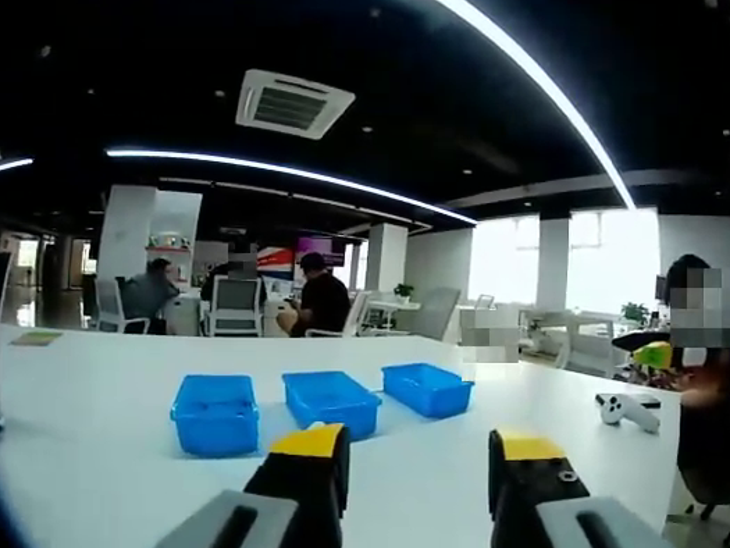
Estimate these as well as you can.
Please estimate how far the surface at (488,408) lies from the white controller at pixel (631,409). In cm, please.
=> 29.7
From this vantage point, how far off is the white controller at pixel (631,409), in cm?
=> 32.1
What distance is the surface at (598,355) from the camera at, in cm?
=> 150.0
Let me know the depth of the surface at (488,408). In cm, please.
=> 49.6
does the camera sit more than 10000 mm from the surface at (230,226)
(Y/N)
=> N
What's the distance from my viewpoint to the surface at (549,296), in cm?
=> 423.9
